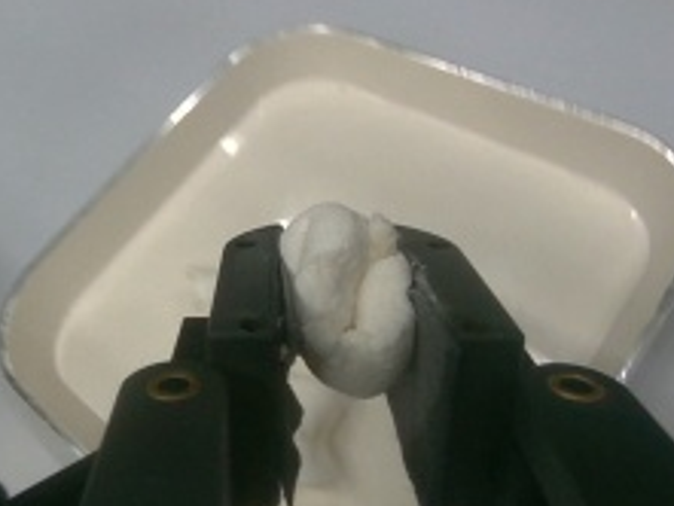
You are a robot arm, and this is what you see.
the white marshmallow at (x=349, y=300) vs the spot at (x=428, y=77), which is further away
spot at (x=428, y=77)
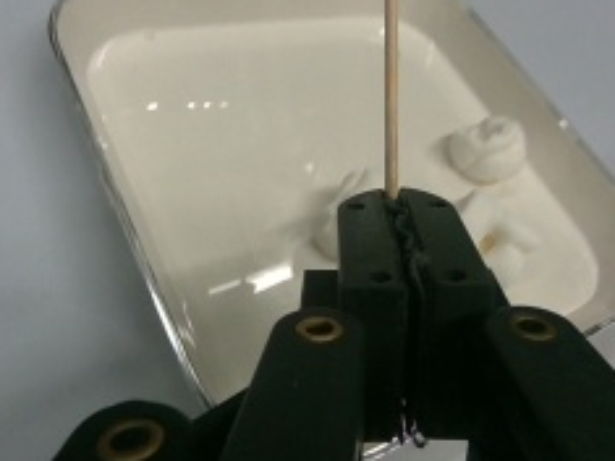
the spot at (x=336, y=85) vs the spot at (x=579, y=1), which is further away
spot at (x=579, y=1)
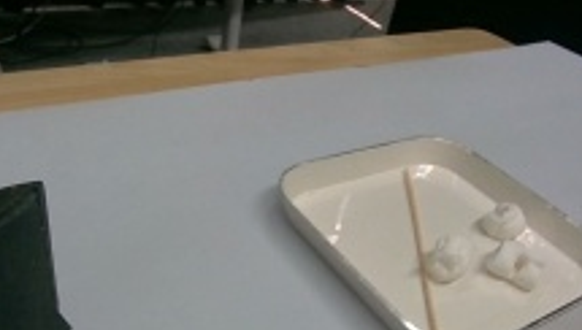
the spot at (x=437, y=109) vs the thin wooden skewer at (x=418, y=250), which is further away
spot at (x=437, y=109)
